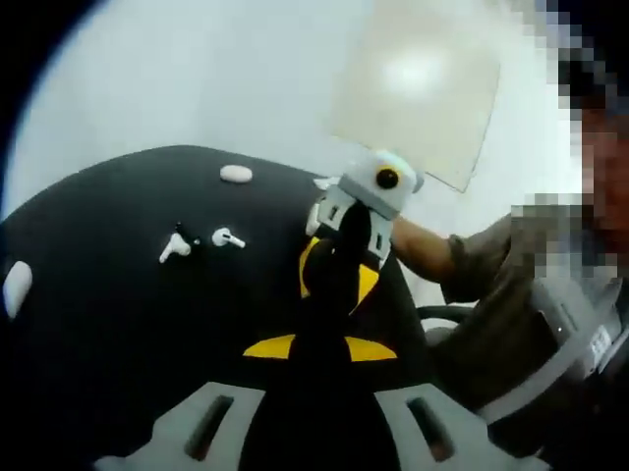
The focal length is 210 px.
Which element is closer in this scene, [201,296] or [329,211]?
[201,296]

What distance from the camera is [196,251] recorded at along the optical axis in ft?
0.531

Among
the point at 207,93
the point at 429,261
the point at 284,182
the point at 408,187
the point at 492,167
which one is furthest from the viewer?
the point at 492,167

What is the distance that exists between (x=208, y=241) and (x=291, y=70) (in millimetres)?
625

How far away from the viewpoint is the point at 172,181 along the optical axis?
278mm

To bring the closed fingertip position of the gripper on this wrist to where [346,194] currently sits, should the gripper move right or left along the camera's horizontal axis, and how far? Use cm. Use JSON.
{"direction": "right", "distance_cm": 3.0}

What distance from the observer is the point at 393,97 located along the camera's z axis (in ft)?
1.724

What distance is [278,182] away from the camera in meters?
0.430

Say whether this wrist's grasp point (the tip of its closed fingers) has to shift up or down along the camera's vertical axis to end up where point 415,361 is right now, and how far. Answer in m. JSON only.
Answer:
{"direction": "down", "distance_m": 0.042}

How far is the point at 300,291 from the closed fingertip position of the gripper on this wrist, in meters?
0.043

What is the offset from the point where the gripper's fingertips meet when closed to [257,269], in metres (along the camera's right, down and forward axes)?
(-0.053, -0.027, 0.048)

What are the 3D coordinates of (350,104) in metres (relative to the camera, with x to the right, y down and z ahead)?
(0.090, -0.433, 0.547)

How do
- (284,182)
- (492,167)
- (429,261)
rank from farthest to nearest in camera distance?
(492,167) → (284,182) → (429,261)

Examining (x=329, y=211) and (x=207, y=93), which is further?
(x=207, y=93)

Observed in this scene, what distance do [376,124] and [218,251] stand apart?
62.1 centimetres

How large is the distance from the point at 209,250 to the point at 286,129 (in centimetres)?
55.8

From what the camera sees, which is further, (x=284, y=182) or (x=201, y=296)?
(x=284, y=182)

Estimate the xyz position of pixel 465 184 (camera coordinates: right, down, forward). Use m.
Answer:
(0.563, -0.225, 0.655)

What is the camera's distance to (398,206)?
20.4cm

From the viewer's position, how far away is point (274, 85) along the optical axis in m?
0.513

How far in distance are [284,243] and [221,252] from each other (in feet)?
0.232

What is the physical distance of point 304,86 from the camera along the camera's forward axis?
0.519 metres

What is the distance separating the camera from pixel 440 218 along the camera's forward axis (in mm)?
727

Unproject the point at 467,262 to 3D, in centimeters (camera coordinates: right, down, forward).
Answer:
(25.3, 3.5, 29.8)

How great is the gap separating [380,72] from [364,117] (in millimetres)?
181

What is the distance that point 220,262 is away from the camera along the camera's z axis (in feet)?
0.536

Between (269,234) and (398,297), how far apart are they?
15.7 centimetres
